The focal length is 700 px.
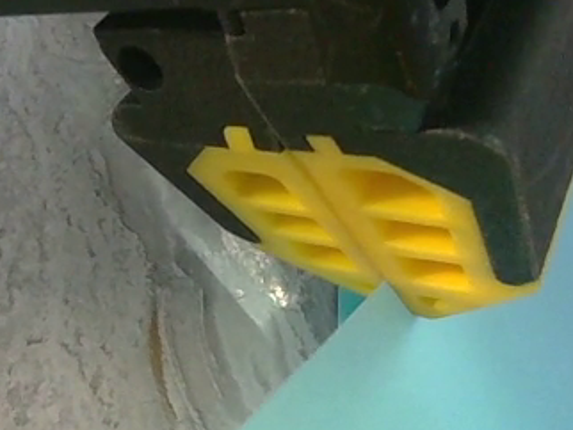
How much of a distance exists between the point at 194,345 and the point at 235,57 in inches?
3.66

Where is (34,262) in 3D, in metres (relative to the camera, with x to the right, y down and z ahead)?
(-0.052, 0.010, 0.141)

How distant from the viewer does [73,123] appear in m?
0.16

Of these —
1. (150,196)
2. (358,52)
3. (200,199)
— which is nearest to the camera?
(358,52)

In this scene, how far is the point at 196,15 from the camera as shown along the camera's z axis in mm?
73

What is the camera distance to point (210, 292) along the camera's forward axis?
0.509ft

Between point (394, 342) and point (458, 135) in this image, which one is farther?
point (394, 342)

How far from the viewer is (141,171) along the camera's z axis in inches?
6.30

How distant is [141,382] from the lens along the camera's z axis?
140 mm

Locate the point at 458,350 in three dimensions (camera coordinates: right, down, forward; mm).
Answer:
(35, 28, 142)

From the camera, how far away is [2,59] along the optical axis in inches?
6.17

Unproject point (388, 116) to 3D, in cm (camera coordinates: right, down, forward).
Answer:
(1.0, -0.9, 6.6)

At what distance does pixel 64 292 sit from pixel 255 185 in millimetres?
64

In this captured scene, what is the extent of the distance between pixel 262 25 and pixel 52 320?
3.75 inches

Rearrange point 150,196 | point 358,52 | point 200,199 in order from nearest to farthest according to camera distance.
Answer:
point 358,52 < point 200,199 < point 150,196

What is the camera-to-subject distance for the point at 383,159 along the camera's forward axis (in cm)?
7.4

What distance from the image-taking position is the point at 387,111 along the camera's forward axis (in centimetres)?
6.6

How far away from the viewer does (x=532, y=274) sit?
0.09m

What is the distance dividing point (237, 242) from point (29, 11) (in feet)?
0.31

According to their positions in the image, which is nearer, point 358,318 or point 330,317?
point 358,318

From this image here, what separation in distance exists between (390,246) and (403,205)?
1.3 cm

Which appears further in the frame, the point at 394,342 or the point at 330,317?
the point at 330,317
